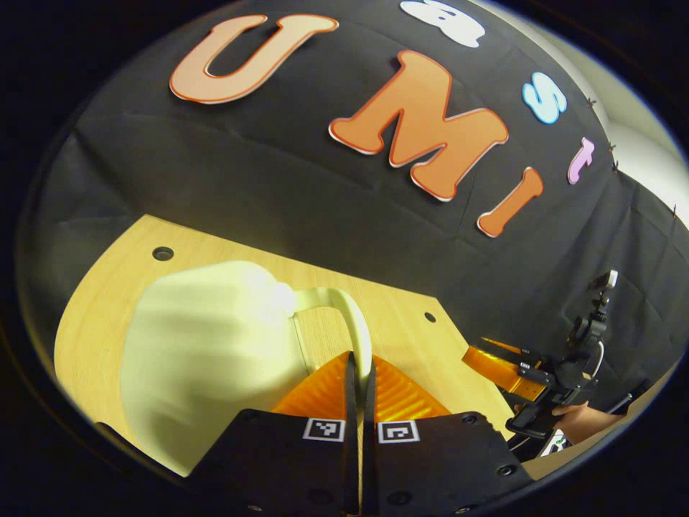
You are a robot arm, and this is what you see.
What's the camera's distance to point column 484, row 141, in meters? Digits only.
0.394
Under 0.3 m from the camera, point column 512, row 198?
no
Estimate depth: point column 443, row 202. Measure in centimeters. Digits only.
52.6
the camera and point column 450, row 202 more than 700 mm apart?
no
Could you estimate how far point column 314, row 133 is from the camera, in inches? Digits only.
14.7
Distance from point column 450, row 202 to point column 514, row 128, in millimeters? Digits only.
304
